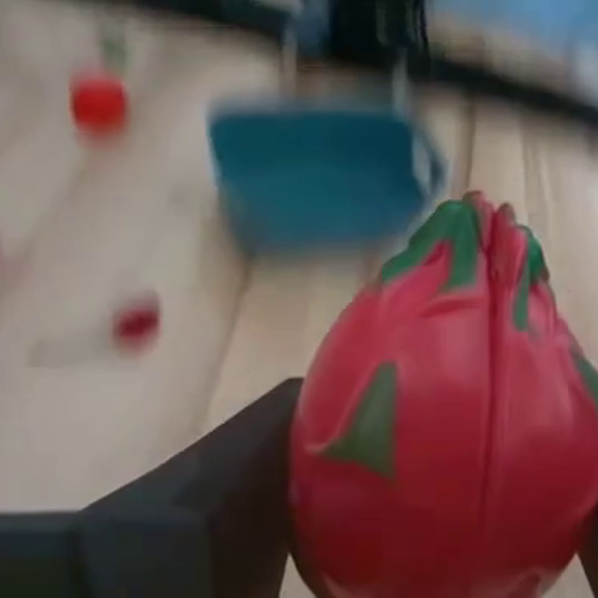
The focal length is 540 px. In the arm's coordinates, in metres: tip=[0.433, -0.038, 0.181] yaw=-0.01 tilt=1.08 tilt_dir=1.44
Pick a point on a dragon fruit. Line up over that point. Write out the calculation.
Dragon fruit: at (452, 407)
Going straight down, the gripper lands at: (430, 395)
Error right in the image ≈ -0.009 m, after correcting for the viewing angle (in raw pixels, the point is right of the landing spot)
Error up in the image ≈ -0.022 m
Image right, in the arm's axes = (cos(yaw), sin(yaw)) = (cos(-0.01), sin(-0.01)) = (1.000, -0.010)
Image up, in the arm's axes = (-sin(yaw), cos(yaw)) = (0.010, 1.000)
Move = error right * image right + error up * image up = -0.009 * (1.000, -0.010) + (-0.022) * (0.010, 1.000) = (-0.009, -0.022) m
Target = tip + move = (0.433, -0.038) + (-0.009, -0.022) = (0.424, -0.060) m
Length of the move = sqrt((-0.009)^2 + (-0.022)^2) = 0.024 m
Lined up to begin with (within 0.02 m)? 0.024 >= 0.02, so no
